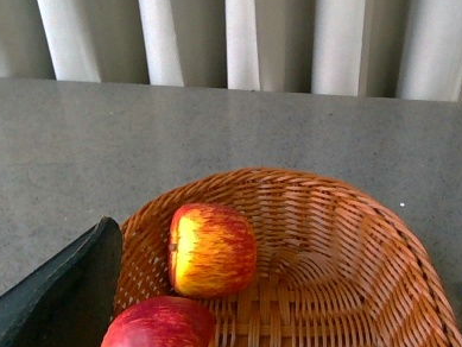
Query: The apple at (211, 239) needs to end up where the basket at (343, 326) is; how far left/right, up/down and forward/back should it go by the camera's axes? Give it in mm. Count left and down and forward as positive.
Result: -90, 64, 14
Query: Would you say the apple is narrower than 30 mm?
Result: nope
